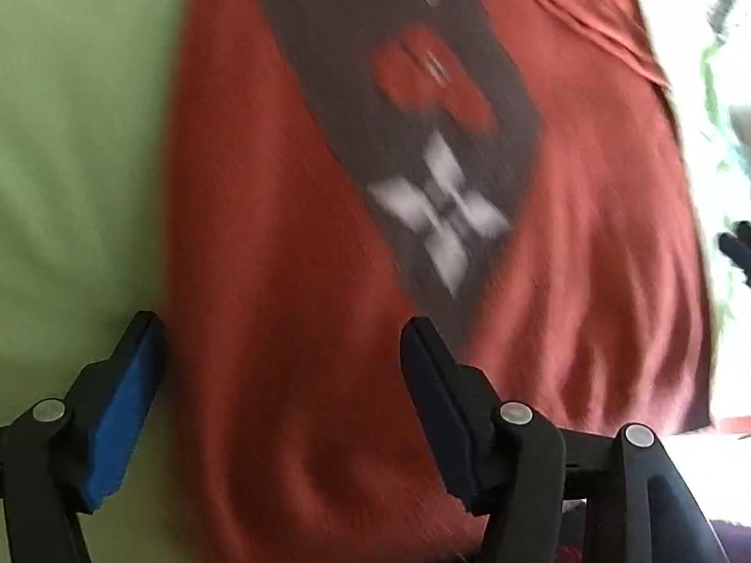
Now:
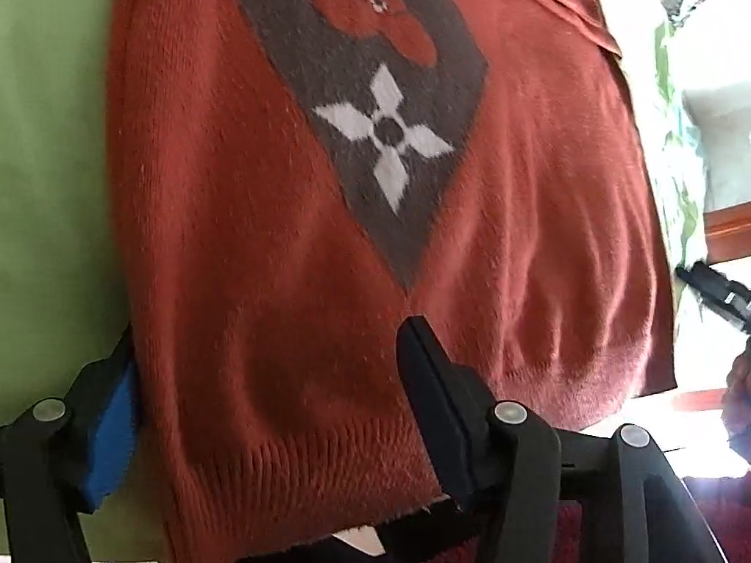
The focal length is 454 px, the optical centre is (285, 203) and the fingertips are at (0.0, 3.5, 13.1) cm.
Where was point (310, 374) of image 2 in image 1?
[361, 447]
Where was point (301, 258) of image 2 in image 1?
[355, 341]
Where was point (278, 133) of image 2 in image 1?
[337, 222]
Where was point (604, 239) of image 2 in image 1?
[649, 285]
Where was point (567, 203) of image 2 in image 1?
[615, 254]
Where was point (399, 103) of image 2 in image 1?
[454, 174]
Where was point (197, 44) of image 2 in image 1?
[256, 134]
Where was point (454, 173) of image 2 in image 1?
[505, 240]
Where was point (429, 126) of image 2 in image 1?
[483, 193]
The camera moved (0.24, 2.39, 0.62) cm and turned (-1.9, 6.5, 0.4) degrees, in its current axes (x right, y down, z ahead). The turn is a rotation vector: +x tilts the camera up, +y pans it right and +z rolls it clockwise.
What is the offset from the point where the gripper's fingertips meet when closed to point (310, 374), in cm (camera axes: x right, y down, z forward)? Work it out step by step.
In image 1: (361, 447)
Lens distortion: too large to triangulate
Estimated depth ≈ 13.2 cm
Right of the camera ≈ 0.8 cm
Down from the camera ≈ 5.2 cm
Offset = (right, down, depth) - fingertips = (0.8, 5.2, 13.2) - (0.0, 3.5, 13.1) = (0.8, 1.7, 0.1) cm
Between the fingers? maybe
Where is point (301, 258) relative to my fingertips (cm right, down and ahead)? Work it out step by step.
In image 1: (355, 341)
Lens distortion: too large to triangulate
Estimated depth ≈ 14.0 cm
Right of the camera = (x - centre x) · depth / focal length = (301 - 285) · 14.0 / 454 = 0.5 cm
Down from the camera = (y - centre y) · depth / focal length = (258 - 203) · 14.0 / 454 = 1.7 cm
Offset = (right, down, depth) - fingertips = (0.5, 1.7, 14.0) - (0.0, 3.5, 13.1) = (0.5, -1.8, 0.9) cm
Between the fingers? maybe
